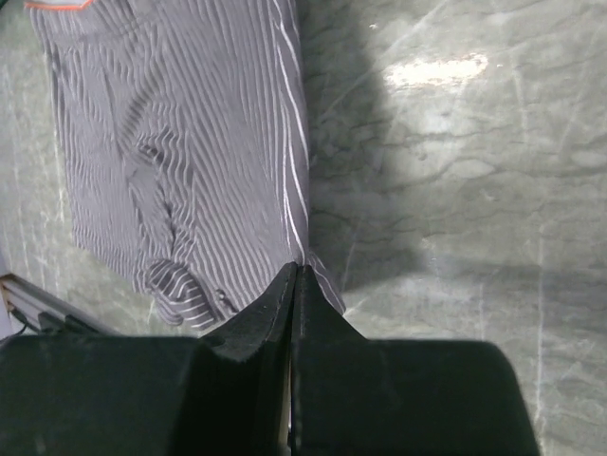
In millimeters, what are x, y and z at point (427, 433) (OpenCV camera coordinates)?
(9, 16, 29)

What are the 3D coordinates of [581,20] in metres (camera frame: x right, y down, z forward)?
(0.090, -0.068, 0.123)

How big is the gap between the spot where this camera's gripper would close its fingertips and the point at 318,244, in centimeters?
6.4

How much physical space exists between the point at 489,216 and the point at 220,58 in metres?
0.17

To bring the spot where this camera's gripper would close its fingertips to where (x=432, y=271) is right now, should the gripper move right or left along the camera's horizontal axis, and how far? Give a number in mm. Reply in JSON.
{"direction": "right", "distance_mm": 62}

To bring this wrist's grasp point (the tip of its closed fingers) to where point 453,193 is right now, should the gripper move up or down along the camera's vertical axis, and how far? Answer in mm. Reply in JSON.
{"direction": "up", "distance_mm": 33}

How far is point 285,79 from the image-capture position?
19.4cm

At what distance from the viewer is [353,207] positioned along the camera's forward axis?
0.633 ft

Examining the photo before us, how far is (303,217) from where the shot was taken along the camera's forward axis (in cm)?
20.7

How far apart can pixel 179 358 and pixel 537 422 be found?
187 millimetres

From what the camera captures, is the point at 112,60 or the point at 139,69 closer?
the point at 139,69

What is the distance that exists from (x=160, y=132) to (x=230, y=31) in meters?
0.09

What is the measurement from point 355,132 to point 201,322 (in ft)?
0.60

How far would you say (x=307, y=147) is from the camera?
19.8 centimetres

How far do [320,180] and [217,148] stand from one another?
7.8cm

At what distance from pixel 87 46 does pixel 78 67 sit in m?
0.03

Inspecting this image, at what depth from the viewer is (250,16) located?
0.20 metres

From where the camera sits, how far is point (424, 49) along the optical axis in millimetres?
154

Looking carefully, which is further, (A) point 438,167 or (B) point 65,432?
(A) point 438,167

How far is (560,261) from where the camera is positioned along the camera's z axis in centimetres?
14.3

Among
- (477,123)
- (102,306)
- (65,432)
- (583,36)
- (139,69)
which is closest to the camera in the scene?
(65,432)

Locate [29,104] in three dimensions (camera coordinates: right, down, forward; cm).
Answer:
(-31.5, -13.6, 41.3)

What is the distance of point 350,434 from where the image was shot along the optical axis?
0.096 feet

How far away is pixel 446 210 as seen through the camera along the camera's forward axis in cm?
16.5

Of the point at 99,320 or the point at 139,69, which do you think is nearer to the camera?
the point at 139,69

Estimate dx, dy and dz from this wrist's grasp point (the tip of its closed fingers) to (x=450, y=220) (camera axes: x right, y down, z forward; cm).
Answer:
(6.7, -2.1, 1.5)

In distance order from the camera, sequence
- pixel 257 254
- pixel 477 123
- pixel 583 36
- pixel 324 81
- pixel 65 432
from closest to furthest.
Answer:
pixel 65 432 → pixel 583 36 → pixel 477 123 → pixel 324 81 → pixel 257 254
